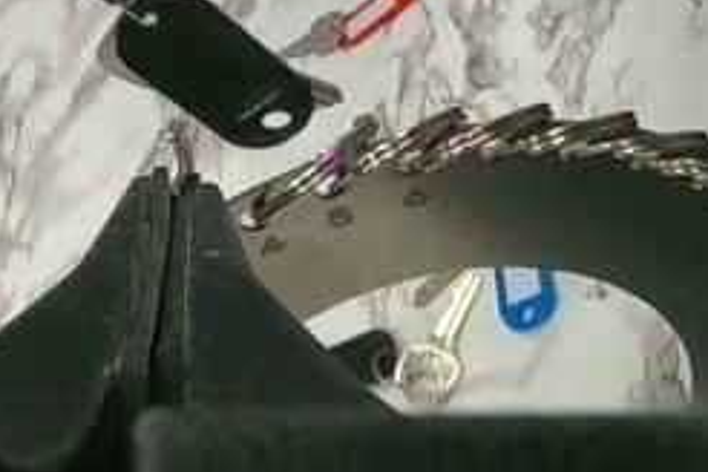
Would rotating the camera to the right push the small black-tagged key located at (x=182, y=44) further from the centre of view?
yes
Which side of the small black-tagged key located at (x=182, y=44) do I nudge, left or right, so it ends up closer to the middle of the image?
left
